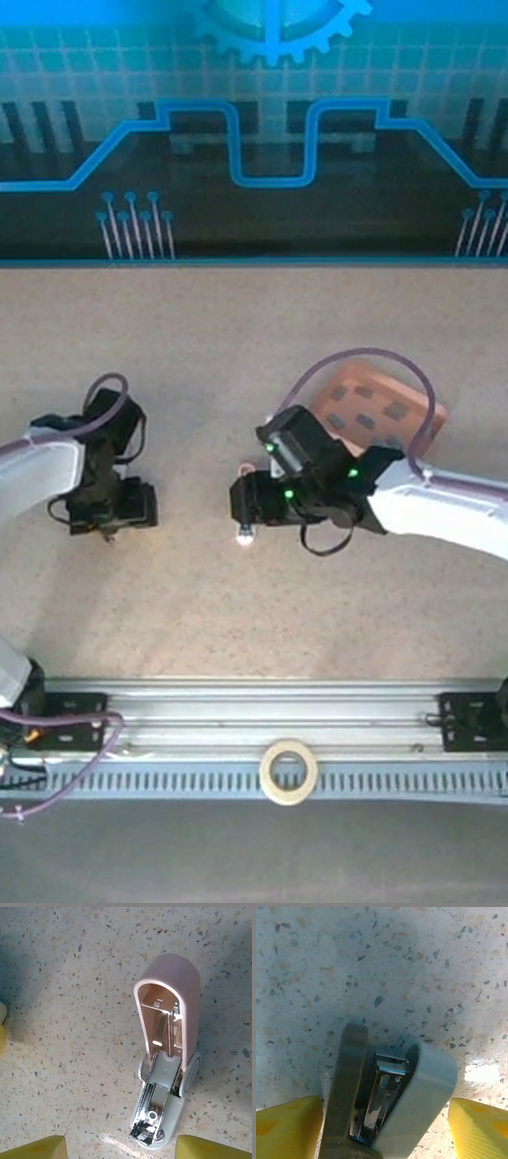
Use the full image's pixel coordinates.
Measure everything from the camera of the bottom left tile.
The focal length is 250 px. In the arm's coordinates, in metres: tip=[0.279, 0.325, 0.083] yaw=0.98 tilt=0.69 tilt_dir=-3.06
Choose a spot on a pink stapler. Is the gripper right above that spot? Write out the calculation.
Pink stapler: at (168, 1026)
Going straight down, the gripper lands at: (167, 1119)
Offset right in the image ≈ 0.010 m
Offset up in the image ≈ 0.049 m
Image right, in the arm's axes = (cos(yaw), sin(yaw)) = (cos(0.98), sin(0.98)) = (0.557, 0.830)
Image up, in the arm's axes = (-sin(yaw), cos(yaw)) = (-0.830, 0.557)
Move = offset right × image right + offset up × image up = 0.010 × (0.557, 0.830) + 0.049 × (-0.830, 0.557) = (-0.035, 0.036) m
New position = tip + move = (0.279, 0.325) + (-0.035, 0.036) = (0.244, 0.361) m
Distance to move = √((-0.035)² + 0.036²) = 0.050 m
Lined up (within 0.02 m)? 0.050 ≥ 0.02, so no
